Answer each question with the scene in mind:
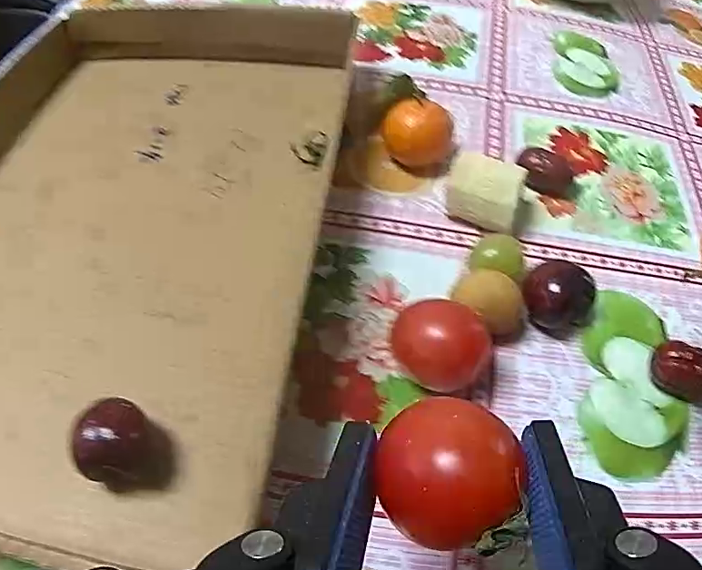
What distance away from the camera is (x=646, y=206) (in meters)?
0.26

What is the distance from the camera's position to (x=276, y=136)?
0.28m

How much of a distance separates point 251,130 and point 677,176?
23.5 cm

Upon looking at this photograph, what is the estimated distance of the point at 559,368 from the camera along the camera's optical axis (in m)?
0.20

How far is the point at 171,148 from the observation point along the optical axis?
27.2cm

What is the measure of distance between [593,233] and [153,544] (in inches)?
8.86

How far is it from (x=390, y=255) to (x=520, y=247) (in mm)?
54

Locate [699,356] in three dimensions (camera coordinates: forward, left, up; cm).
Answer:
(17.8, -12.8, -2.7)

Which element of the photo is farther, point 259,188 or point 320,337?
point 259,188

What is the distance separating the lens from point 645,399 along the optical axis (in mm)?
191

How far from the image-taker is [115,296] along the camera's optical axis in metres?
0.21

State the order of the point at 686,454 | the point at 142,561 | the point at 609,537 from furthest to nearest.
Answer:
the point at 686,454 → the point at 142,561 → the point at 609,537

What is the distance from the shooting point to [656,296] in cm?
22.2

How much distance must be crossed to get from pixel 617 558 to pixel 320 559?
0.04 meters

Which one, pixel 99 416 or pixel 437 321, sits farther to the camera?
pixel 437 321

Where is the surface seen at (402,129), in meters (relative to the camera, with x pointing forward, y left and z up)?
(0.254, -0.023, 0.073)

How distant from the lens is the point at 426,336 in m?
0.18

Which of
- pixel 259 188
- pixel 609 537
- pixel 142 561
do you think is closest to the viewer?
pixel 609 537

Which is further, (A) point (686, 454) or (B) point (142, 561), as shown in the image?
(A) point (686, 454)

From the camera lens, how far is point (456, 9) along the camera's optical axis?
0.38m

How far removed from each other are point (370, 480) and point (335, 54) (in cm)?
27.1

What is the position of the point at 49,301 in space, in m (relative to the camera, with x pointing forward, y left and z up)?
(0.213, 0.129, -0.006)

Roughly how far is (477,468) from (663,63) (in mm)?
380
